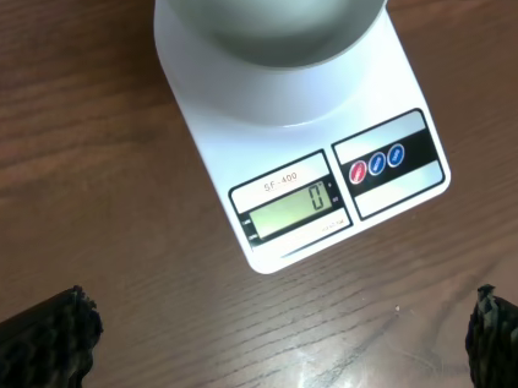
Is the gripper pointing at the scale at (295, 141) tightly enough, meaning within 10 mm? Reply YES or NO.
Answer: NO
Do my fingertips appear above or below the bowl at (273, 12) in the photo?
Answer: The fingertips appear below the bowl at (273, 12) in the photo.
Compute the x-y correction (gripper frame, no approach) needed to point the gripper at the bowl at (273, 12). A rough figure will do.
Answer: Go 7 mm to the left and 56 mm up.
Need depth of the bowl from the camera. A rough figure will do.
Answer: I'd estimate 240 mm.
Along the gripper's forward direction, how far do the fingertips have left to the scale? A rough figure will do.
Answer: Estimated 169 mm.
